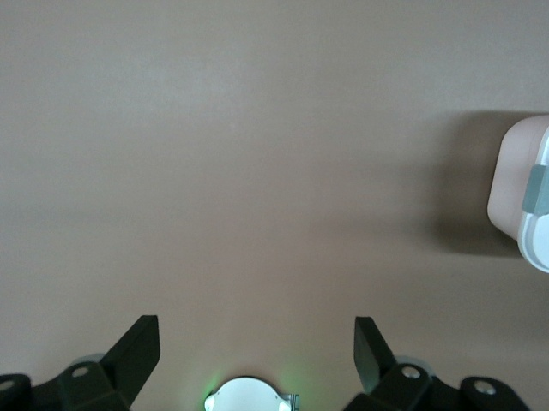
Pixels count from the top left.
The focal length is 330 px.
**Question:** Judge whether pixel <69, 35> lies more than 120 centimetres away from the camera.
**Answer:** no

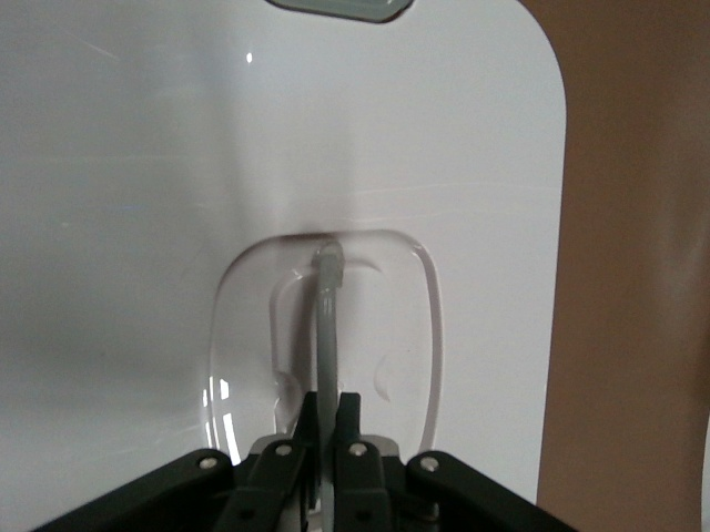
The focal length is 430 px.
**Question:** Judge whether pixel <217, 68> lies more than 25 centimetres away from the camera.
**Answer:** no

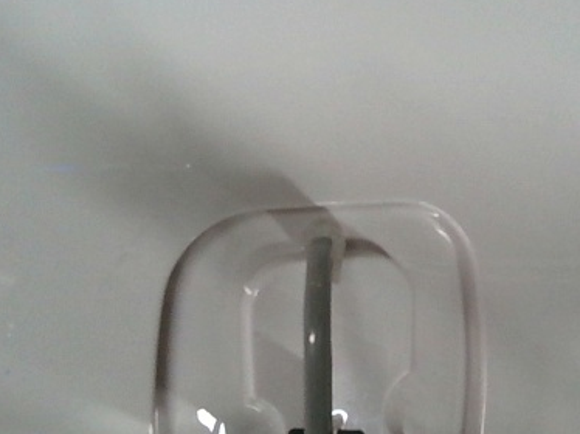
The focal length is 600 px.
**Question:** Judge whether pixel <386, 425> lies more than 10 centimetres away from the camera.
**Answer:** yes

